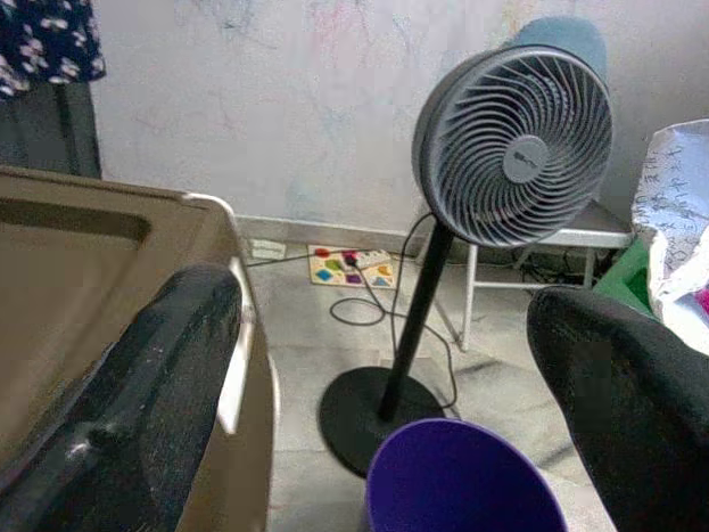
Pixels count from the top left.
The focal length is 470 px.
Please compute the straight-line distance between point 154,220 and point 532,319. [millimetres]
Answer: 249mm.
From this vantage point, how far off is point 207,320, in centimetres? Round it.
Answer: 8cm.
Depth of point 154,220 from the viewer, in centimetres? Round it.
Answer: 29cm.
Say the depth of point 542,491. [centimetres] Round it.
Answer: 65cm.
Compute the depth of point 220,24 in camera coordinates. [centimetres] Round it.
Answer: 119cm.
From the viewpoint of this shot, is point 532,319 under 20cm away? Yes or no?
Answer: Yes.
